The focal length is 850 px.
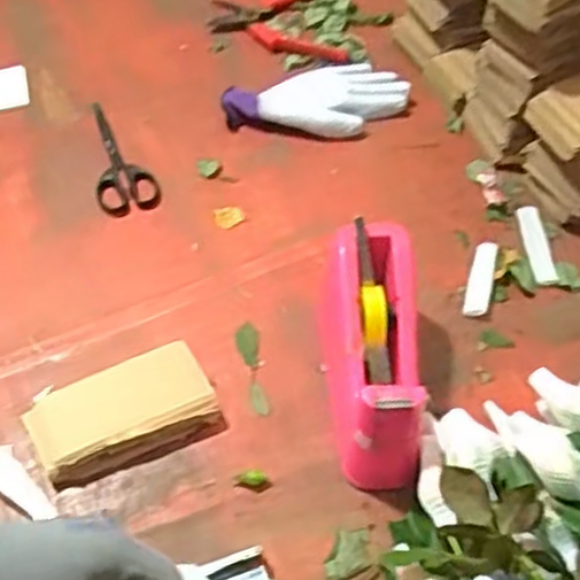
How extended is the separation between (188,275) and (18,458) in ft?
0.81

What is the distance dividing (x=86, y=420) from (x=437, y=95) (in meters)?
0.56

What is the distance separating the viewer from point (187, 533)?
2.182 ft

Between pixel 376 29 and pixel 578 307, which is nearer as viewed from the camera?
pixel 578 307

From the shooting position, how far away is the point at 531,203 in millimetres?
911

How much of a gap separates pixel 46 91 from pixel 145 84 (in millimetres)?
119

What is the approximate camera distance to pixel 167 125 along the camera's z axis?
37.52 inches

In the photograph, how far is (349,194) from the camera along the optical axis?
35.65 inches

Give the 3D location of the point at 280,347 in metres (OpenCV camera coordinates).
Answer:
(-0.009, 0.055, 0.787)

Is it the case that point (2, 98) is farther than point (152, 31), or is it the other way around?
point (152, 31)

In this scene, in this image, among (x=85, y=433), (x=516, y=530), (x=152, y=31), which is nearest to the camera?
(x=516, y=530)

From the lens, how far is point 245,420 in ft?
2.41

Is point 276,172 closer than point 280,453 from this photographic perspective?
No

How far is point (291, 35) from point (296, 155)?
0.636 feet

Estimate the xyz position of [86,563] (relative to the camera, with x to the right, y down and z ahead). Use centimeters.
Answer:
(-11.0, 14.8, 44.1)

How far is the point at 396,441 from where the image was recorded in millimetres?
660

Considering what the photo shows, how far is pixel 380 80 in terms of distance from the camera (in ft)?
3.24

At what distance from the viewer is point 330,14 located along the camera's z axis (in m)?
1.08

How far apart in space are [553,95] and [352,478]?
41.9 centimetres

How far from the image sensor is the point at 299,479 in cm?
69.7

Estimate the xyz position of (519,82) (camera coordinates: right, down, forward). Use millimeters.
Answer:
(225, -202, 869)

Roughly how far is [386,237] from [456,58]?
0.36 m

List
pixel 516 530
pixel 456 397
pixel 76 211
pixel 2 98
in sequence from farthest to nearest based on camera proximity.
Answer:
pixel 2 98 → pixel 76 211 → pixel 456 397 → pixel 516 530
